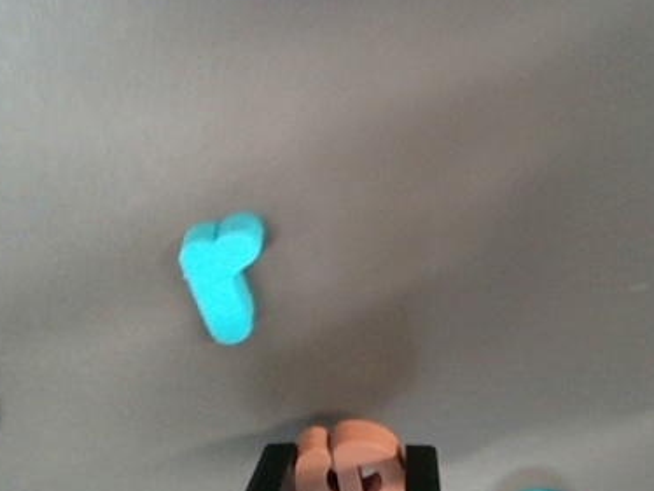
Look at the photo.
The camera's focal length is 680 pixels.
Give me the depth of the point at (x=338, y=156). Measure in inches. 5.4 in
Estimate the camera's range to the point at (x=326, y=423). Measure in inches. 6.6 in
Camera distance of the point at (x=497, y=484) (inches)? 7.1 in
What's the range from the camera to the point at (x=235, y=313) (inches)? 5.7 in
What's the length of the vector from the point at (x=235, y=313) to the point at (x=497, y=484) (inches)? 3.5 in
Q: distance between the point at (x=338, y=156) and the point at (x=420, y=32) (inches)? 1.1 in
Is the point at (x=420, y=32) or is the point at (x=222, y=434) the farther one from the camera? The point at (x=222, y=434)
